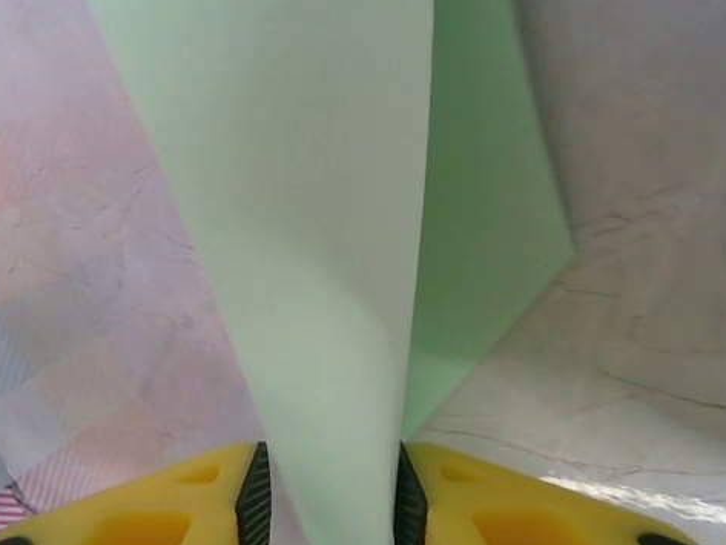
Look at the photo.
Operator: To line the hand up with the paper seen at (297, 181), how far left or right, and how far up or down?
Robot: 0.2 in to the left; 1.2 in up
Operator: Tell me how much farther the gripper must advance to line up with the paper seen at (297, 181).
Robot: 1.8 in
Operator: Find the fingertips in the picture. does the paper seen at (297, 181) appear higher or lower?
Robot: higher
